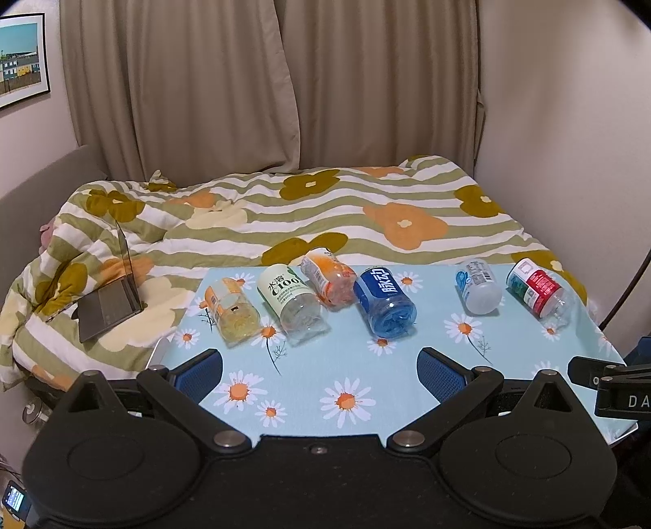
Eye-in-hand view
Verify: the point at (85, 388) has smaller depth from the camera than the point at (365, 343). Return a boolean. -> true
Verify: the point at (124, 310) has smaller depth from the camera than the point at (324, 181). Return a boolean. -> true
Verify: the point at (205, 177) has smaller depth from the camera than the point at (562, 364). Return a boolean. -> false
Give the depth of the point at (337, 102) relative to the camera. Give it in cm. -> 130.5 centimeters
